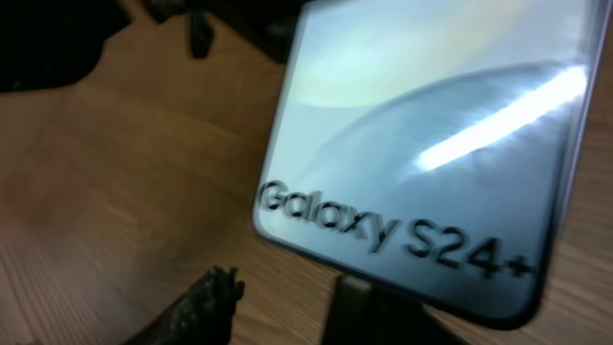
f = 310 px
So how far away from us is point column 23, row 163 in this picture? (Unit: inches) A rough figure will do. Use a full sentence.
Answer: The distance between the lens and point column 23, row 163 is 26 inches.
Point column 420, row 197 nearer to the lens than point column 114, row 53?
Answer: yes
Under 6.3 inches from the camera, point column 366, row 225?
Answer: yes
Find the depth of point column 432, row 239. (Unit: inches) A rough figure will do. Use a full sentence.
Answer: The z-distance from the camera to point column 432, row 239 is 3 inches.
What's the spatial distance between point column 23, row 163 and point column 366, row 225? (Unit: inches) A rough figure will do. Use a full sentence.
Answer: Measured in 3D, the distance from point column 23, row 163 to point column 366, row 225 is 33 inches.
